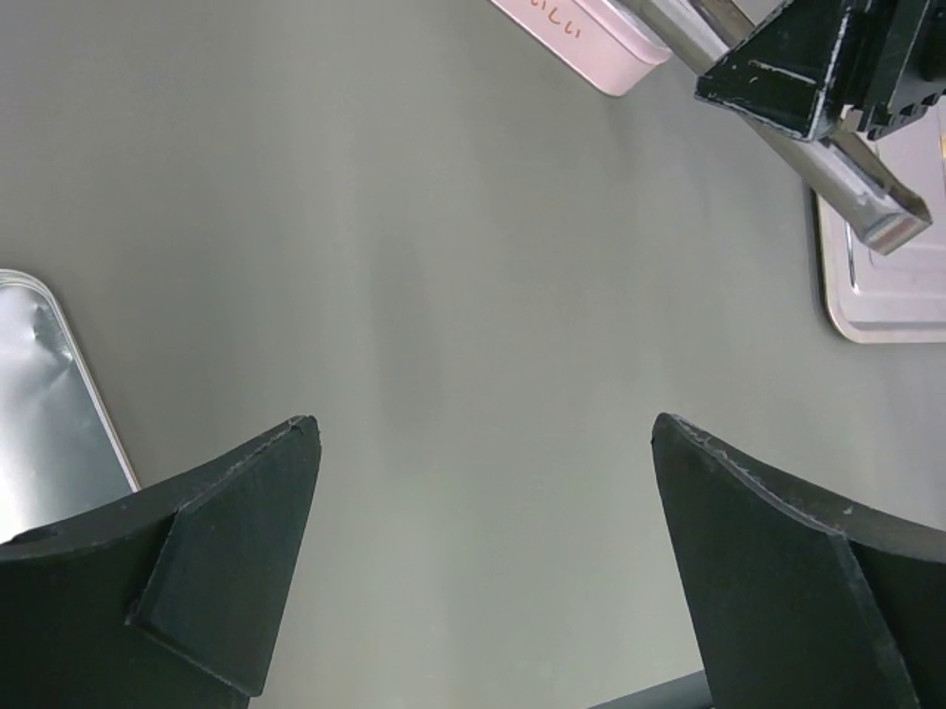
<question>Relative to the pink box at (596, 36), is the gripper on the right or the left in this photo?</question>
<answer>left</answer>
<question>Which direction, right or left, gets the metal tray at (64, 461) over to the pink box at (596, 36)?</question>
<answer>right</answer>
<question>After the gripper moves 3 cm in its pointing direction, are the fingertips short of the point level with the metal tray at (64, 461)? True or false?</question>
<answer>True.</answer>
